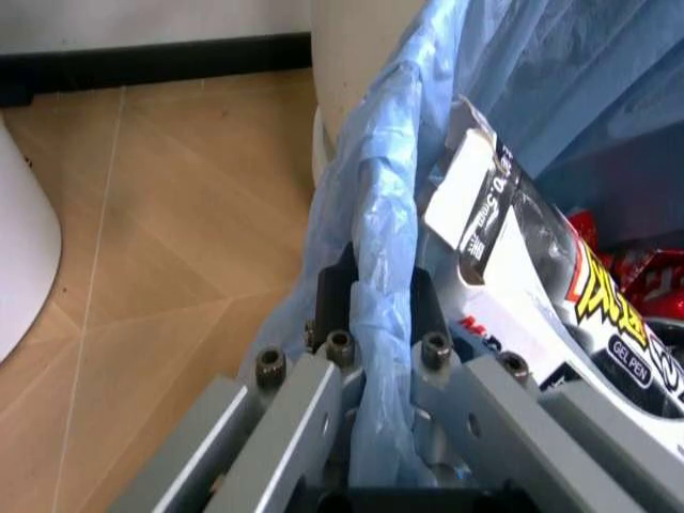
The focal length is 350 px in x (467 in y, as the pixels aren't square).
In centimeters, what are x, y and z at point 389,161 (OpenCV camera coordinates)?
(1.5, -2.1, 10.1)

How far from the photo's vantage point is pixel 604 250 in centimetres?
20.8

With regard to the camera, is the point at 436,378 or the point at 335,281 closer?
the point at 436,378

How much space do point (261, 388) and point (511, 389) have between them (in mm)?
59

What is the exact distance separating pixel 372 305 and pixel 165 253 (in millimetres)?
543

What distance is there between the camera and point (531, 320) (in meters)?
0.12

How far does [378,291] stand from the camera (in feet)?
0.31

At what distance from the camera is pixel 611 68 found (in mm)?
160

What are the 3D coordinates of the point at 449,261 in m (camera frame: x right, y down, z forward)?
(0.037, 0.001, 0.113)

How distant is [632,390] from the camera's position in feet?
0.42

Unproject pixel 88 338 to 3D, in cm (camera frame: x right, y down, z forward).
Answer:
(-34.7, 8.3, 48.1)

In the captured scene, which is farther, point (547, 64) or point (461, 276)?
point (547, 64)

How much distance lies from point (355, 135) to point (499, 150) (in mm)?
48

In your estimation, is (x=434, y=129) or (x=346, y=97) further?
(x=346, y=97)

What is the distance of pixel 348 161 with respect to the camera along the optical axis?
115 millimetres

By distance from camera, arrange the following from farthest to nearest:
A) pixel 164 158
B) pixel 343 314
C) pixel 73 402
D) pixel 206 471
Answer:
pixel 164 158 → pixel 73 402 → pixel 343 314 → pixel 206 471

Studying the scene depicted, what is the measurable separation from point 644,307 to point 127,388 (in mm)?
526

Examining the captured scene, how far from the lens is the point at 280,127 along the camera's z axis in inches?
27.86

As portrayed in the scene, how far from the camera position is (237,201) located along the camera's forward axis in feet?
2.01

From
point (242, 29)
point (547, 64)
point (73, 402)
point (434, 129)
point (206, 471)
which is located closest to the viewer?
point (206, 471)

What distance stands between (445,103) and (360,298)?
7.0cm

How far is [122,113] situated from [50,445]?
0.49 m

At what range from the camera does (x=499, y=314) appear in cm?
11.5
